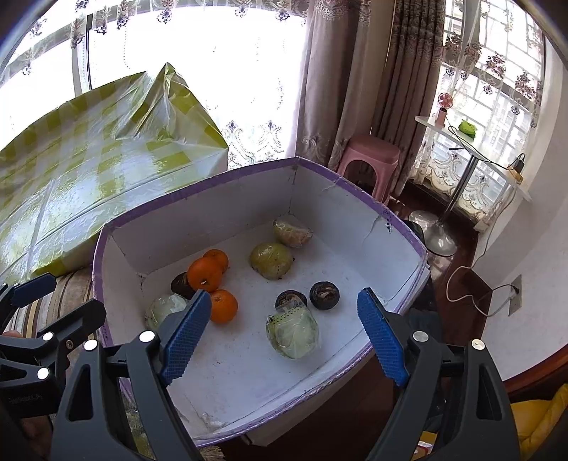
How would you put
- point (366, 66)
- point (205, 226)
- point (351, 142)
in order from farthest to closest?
1. point (351, 142)
2. point (366, 66)
3. point (205, 226)

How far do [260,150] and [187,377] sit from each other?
1135 mm

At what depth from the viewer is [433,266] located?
1104 millimetres

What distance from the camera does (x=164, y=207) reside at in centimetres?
23.8

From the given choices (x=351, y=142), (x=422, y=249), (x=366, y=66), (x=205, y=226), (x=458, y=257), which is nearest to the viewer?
(x=422, y=249)

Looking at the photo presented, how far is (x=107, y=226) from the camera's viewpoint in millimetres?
189

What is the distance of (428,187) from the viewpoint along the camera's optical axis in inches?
57.68

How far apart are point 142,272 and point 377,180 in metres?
1.098

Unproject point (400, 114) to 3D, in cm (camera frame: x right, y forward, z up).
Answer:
(73.5, 109.7, 77.5)

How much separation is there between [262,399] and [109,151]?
0.536 meters

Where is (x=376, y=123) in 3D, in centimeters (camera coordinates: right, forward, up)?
(62.9, 128.0, 77.8)

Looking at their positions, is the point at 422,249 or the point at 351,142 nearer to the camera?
the point at 422,249

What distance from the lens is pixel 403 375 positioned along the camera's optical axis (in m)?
0.056

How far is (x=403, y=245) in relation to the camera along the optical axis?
24.2 centimetres

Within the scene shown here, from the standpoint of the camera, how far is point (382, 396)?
25.42 inches

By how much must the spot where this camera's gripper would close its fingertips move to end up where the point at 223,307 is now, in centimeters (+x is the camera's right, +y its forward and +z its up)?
(-7.3, 10.7, -4.7)

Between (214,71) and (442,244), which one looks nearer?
(214,71)

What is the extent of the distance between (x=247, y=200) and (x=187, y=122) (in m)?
0.189

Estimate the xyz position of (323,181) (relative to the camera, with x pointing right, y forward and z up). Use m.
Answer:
(0.057, 0.318, 0.082)

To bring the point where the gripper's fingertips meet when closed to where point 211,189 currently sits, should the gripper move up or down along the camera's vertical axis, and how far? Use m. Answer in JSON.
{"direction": "up", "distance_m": 0.097}

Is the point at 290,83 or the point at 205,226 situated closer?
the point at 205,226

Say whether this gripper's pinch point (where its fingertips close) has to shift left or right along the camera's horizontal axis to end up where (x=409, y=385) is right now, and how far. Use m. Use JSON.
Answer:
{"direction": "right", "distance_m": 0.037}

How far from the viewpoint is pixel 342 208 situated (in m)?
0.312

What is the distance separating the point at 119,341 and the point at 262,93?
3.487 feet

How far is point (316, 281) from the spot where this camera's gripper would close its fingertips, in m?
0.186

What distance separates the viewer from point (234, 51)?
643mm

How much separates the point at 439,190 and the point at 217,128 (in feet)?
5.722
